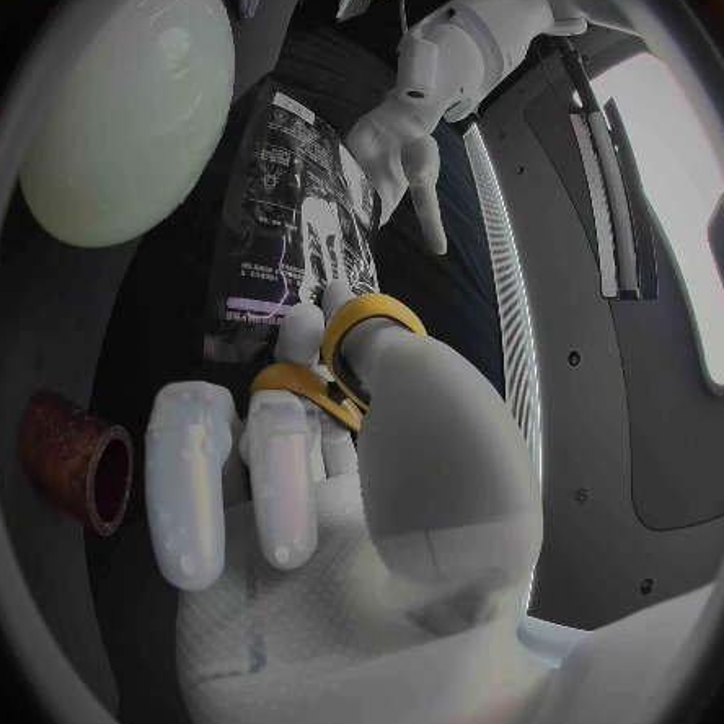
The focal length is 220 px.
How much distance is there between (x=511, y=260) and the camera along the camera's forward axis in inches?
54.08

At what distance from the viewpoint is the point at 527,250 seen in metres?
1.26

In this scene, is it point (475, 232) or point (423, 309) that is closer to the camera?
point (423, 309)

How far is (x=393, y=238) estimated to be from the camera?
931 mm

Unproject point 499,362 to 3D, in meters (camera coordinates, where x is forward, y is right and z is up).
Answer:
(1.361, 0.963, 0.000)

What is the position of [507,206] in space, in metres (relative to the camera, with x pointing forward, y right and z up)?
(1.418, 1.204, 1.047)

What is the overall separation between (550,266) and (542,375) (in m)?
0.60

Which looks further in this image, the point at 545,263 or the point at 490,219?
the point at 490,219

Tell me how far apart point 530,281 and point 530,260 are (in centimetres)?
13.6

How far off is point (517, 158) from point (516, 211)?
1.599 feet

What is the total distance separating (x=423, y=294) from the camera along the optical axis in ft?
3.22

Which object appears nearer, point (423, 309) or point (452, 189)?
point (423, 309)

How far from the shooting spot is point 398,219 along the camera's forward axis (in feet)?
3.19

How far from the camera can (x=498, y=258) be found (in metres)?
1.47

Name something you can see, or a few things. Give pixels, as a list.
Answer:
- packet (287, 209)
- brown cylinder (79, 462)
- yellow handles (331, 341)

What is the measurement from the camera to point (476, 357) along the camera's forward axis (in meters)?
1.19

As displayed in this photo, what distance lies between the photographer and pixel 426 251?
104.7 cm

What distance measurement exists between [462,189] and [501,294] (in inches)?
30.71
